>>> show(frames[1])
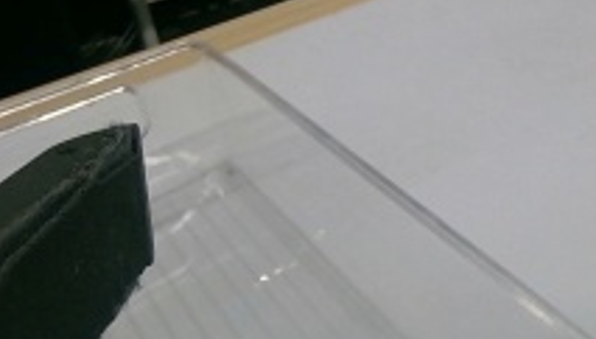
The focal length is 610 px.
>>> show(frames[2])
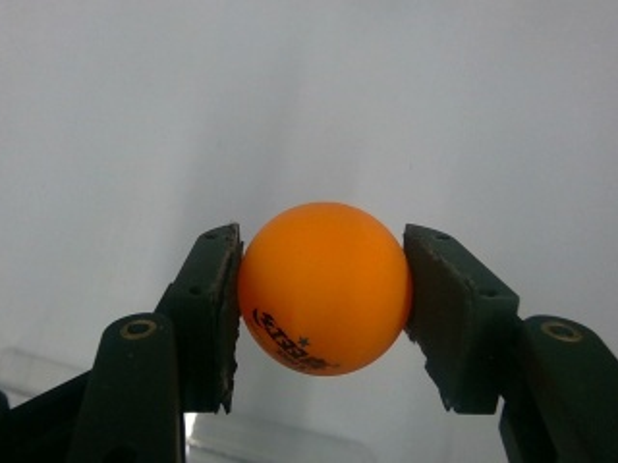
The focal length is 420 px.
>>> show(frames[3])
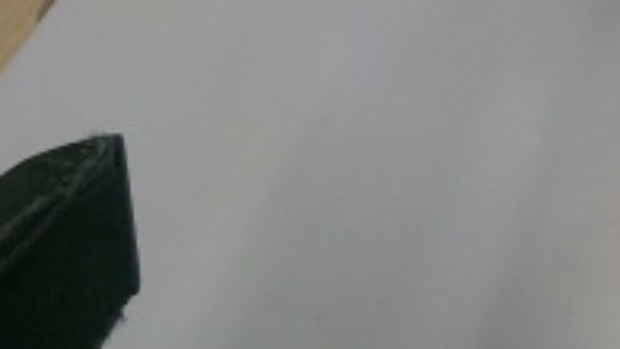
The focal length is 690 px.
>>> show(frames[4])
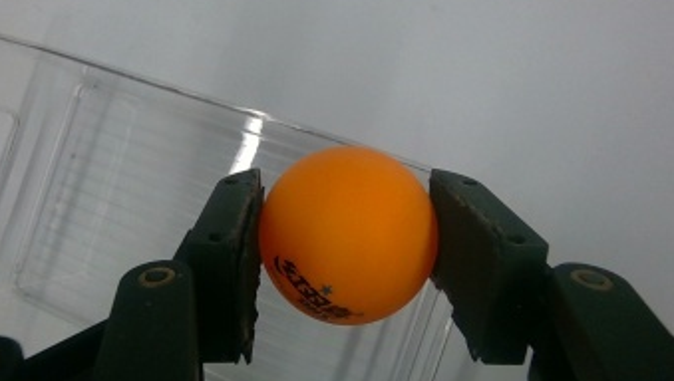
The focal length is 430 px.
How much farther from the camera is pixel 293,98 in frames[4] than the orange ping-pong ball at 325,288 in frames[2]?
7.4 in

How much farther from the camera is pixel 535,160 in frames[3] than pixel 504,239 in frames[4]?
8.7 in

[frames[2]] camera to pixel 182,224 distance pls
approximately 10.9 in

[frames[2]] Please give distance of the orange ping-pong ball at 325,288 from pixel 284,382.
approximately 7.5 in

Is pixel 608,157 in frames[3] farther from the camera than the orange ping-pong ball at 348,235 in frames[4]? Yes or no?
yes

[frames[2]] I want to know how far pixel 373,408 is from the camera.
approximately 9.3 in

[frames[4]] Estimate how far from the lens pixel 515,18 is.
approximately 9.7 in

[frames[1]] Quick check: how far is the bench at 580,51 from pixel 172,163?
approximately 11.1 in

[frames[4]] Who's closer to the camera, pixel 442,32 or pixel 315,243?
pixel 315,243

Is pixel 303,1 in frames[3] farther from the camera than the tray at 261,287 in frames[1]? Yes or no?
yes

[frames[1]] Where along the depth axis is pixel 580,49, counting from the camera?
approximately 15.8 in

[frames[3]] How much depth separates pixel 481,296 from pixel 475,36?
approximately 2.4 in

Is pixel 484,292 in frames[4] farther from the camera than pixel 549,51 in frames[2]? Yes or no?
no

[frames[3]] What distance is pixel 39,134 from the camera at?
approximately 15.4 in

